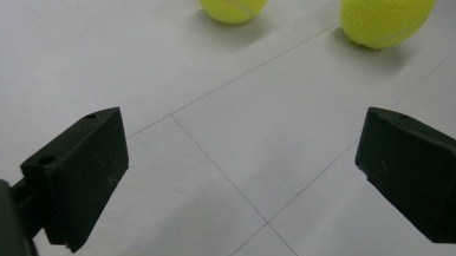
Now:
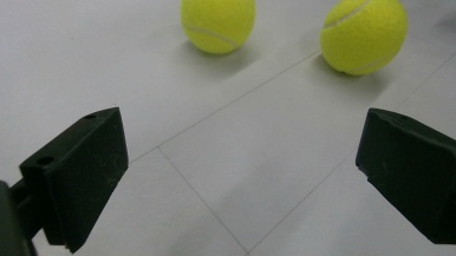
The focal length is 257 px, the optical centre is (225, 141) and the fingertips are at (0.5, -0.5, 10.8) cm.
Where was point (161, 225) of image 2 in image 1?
[176, 193]
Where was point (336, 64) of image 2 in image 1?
[356, 35]
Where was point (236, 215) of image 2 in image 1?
[254, 184]
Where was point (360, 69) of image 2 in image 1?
[383, 40]
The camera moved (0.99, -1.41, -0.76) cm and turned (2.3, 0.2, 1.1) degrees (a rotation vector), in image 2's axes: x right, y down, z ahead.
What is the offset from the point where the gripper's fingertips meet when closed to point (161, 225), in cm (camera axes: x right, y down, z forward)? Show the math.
In image 1: (176, 193)
Lens distortion: small
With the camera's turn undone = (176, 193) rotated by (-2.3, -0.2, -1.1) degrees = (176, 205)
Disparity in y = 205 - 225 = -20 px
Pixels from centre = 205 - 141 = 64 px
Depth = (focal length * move down - pixels from centre * move ahead) / disparity = (257 * (-1.41) - 64 * (-0.76)) / (-20) = (-362.37 - (-48.64)) / (-20) = -313.73 / (-20) = 15.7 cm
Right of the camera = (x - centre x) * depth / focal length = (161 - 225) * 15.7 / 257 = -3.9 cm
Down from the camera = (y - centre y) * depth / focal length = (225 - 141) * 15.7 / 257 = 5.1 cm
Offset = (right, down, depth) - fingertips = (-3.9, 5.1, 15.7) - (0.5, -0.5, 10.8) = (-4.4, 5.6, 4.9) cm
Between the fingers? no
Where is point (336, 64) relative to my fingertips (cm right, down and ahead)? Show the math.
In image 1: (356, 35)
Lens distortion: small
With the camera's turn undone = (356, 35) rotated by (-2.3, -0.2, -1.1) degrees = (351, 45)
Disparity in y = 45 - 64 = -19 px
Pixels from centre = 45 - 141 = -96 px
Depth = (focal length * move down - pixels from centre * move ahead) / disparity = (257 * (-1.41) - (-96) * (-0.76)) / (-19) = (-362.37 - 72.96) / (-19) = -435.33 / (-19) = 22.9 cm
Right of the camera = (x - centre x) * depth / focal length = (336 - 225) * 22.9 / 257 = 9.9 cm
Down from the camera = (y - centre y) * depth / focal length = (64 - 141) * 22.9 / 257 = -6.9 cm
Offset = (right, down, depth) - fingertips = (9.9, -6.9, 22.9) - (0.5, -0.5, 10.8) = (9.4, -6.4, 12.1) cm
Between the fingers? no
